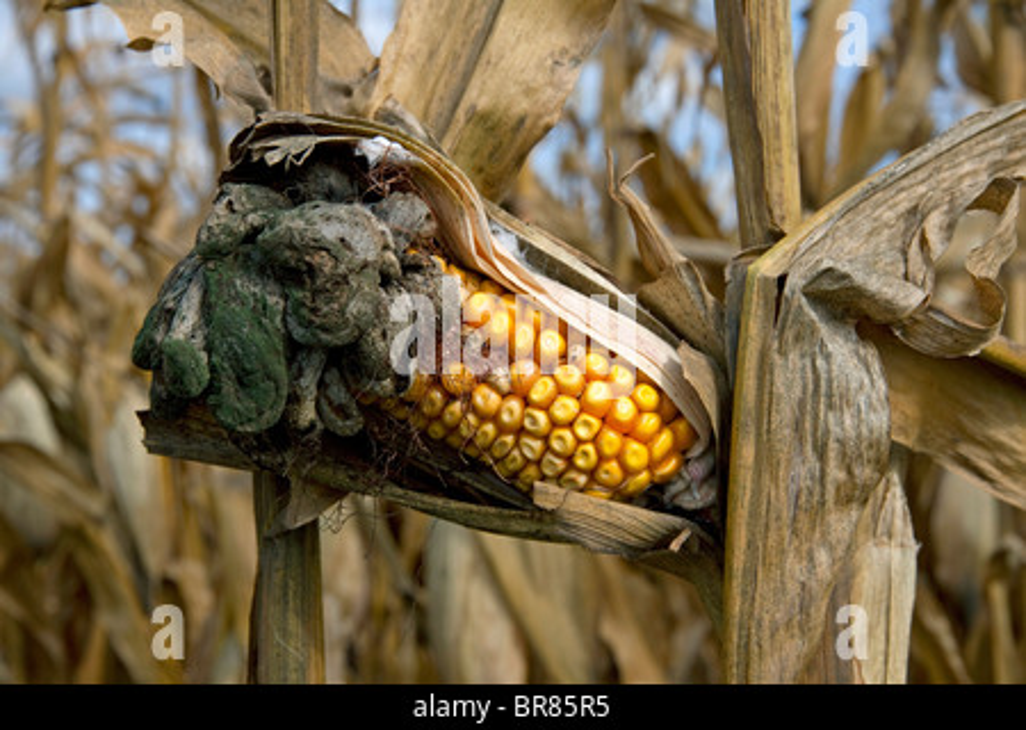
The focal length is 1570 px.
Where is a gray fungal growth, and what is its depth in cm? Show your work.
Pixel: (290, 304)
Endpoints: (156, 411), (416, 195)
Span in the image = √((416 − 156)² + (411 − 195)²) = 338 px
True span ≈ 10.3 cm
Depth = focal length × true span / span in the image = 1570 × 10.3 / 338 = 47.8 cm
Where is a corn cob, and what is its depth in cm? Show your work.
Pixel: (546, 404)
Endpoints: (418, 375), (682, 464)
Span in the image = √((682 − 418)² + (464 − 375)²) = 279 px
True span ≈ 9.0 cm
Depth = focal length × true span / span in the image = 1570 × 9.0 / 279 = 50.6 cm
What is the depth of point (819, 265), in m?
0.513
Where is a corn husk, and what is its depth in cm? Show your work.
Pixel: (489, 245)
Endpoints: (279, 112), (712, 418)
Span in the image = √((712 − 279)² + (418 − 112)²) = 530 px
True span ≈ 17.2 cm
Depth = focal length × true span / span in the image = 1570 × 17.2 / 530 = 51.0 cm
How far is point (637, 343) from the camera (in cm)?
52.0
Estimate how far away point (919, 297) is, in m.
0.513
